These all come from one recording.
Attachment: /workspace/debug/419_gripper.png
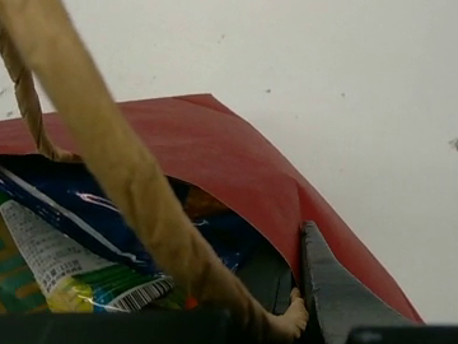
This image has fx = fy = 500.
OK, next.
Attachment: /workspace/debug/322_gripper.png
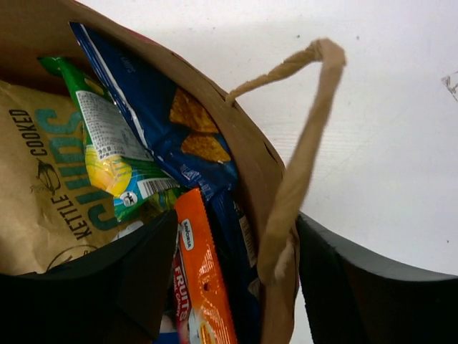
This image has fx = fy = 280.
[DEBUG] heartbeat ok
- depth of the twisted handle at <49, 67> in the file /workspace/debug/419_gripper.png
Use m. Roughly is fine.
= 0.06
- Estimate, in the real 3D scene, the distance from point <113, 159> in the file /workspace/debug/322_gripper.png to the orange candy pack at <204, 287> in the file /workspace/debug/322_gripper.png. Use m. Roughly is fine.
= 0.11
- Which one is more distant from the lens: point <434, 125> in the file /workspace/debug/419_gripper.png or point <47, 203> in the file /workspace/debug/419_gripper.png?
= point <434, 125> in the file /workspace/debug/419_gripper.png
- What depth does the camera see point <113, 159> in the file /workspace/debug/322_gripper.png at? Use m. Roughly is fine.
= 0.19
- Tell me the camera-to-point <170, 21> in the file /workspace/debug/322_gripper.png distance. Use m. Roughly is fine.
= 0.39
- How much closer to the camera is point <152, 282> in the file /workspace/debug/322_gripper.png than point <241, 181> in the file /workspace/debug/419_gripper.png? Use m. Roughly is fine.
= 0.04
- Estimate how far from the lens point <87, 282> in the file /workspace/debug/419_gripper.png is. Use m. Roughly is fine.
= 0.22
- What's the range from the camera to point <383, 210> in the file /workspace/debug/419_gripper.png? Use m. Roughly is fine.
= 0.44
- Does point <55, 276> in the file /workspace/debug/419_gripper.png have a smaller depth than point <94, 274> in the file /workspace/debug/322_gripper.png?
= Nope
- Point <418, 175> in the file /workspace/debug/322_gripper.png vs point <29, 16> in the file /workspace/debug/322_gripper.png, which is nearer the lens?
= point <29, 16> in the file /workspace/debug/322_gripper.png
